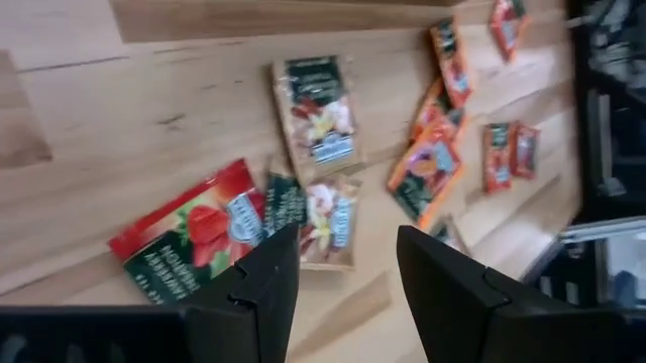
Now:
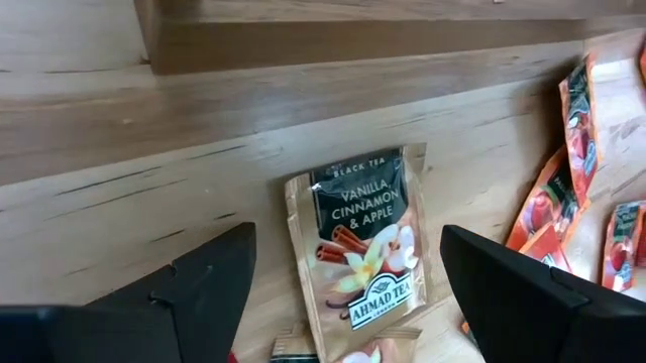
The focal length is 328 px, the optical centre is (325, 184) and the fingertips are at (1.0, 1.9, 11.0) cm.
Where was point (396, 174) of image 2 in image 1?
[335, 71]
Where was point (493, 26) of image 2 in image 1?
out of view
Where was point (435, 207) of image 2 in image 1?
[362, 99]
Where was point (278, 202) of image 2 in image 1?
[267, 77]
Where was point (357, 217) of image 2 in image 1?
[314, 93]
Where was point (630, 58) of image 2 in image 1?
[484, 25]
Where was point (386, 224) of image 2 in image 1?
[331, 100]
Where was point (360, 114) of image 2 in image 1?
[311, 34]
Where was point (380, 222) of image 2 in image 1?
[327, 98]
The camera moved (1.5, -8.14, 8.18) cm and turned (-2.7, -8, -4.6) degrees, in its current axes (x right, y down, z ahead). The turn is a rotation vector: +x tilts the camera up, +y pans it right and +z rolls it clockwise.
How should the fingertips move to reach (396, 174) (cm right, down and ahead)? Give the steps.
Same point in image 1: (335, 71)
Lens distortion: small
Without the rotation = (335, 71) rotated by (2.7, 8, 4.6) degrees = (392, 54)
Disparity in y = 54 - 174 = -120 px
Pixels from centre = 54 - 184 = -130 px
Depth = (focal length * move down - pixels from centre * move ahead) / disparity = (328 * (-8.14) - (-130) * 8.18) / (-120) = (-2669.92 - (-1063.4)) / (-120) = -1606.52 / (-120) = 13.4 cm
Right of the camera = (x - centre x) * depth / focal length = (396 - 325) * 13.4 / 328 = 2.9 cm
Down from the camera = (y - centre y) * depth / focal length = (174 - 184) * 13.4 / 328 = -0.4 cm
From the fingertips = (right, down, depth) - fingertips = (2.9, -0.4, 13.4) - (1.0, 1.9, 11.0) = (1.9, -2.3, 2.4) cm
Would the fingertips close on that exact spot? no
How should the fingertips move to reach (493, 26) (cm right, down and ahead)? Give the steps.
Same point in image 1: out of view, so can't triangulate
Depth: about 9.6 cm
Right of the camera = (x - centre x) * depth / focal length = (493 - 325) * 9.6 / 328 = 4.9 cm
Down from the camera = (y - centre y) * depth / focal length = (26 - 184) * 9.6 / 328 = -4.6 cm
From the fingertips = (right, down, depth) - fingertips = (4.9, -4.6, 9.6) - (1.0, 1.9, 11.0) = (3.9, -6.5, -1.4) cm
Would the fingertips close on that exact spot? no
